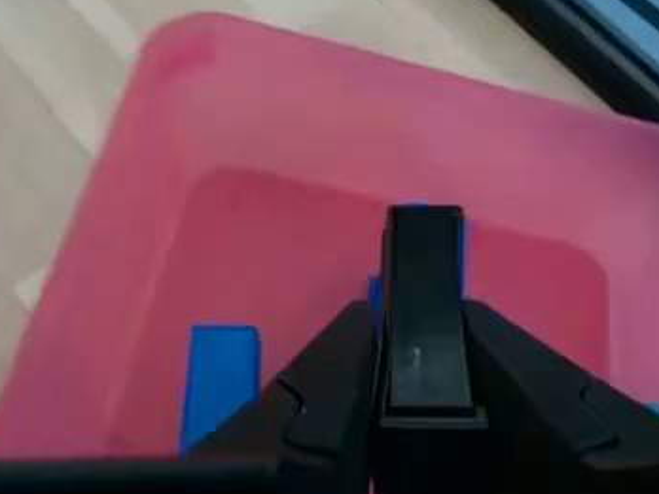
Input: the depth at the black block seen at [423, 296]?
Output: 10 centimetres.
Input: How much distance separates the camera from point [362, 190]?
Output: 24 centimetres.
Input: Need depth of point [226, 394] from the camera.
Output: 14 centimetres.
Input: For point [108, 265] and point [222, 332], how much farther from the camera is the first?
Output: 7 centimetres.
